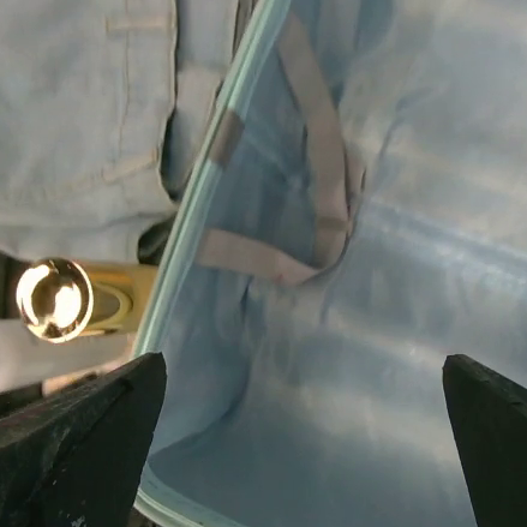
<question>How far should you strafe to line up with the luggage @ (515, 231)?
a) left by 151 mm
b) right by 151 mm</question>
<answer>b</answer>
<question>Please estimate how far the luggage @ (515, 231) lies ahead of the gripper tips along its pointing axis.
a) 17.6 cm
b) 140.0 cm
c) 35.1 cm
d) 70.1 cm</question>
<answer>a</answer>
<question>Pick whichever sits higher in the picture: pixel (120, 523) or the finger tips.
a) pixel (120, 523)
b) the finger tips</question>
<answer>b</answer>
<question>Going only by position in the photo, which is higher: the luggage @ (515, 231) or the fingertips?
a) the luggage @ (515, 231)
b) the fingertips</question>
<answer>a</answer>
